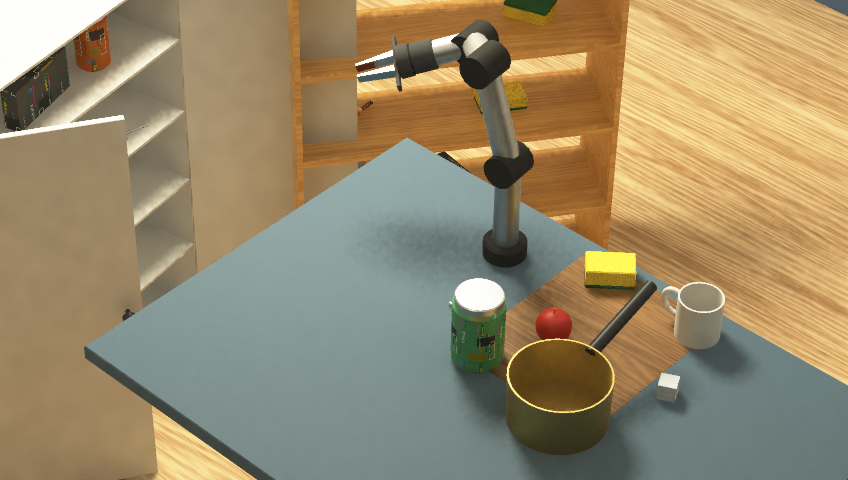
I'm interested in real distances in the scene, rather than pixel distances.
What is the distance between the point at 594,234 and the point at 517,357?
1549 millimetres

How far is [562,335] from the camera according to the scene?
3.542 metres

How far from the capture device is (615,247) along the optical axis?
5.045 m

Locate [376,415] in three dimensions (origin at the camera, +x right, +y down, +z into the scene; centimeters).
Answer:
(-7.6, 28.1, 343.8)

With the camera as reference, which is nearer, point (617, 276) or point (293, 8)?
point (617, 276)

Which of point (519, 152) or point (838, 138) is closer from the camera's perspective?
point (519, 152)

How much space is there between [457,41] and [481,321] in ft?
1.738

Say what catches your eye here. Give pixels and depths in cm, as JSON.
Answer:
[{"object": "cube", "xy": [668, 387], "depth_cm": 345.2}, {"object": "mug", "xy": [696, 314], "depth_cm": 352.0}]

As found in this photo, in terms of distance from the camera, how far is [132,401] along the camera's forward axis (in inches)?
170.01

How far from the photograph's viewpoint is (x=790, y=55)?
222.86 inches

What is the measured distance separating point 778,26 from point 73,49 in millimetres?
2183

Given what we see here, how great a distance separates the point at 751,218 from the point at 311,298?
178.0cm

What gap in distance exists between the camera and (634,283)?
367.0cm

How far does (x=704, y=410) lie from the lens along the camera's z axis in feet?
11.338

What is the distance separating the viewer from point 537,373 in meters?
3.476

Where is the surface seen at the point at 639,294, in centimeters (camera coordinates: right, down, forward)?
(35.0, 8.9, 349.0)

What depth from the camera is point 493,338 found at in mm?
3470

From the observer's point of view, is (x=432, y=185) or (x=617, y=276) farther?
(x=432, y=185)
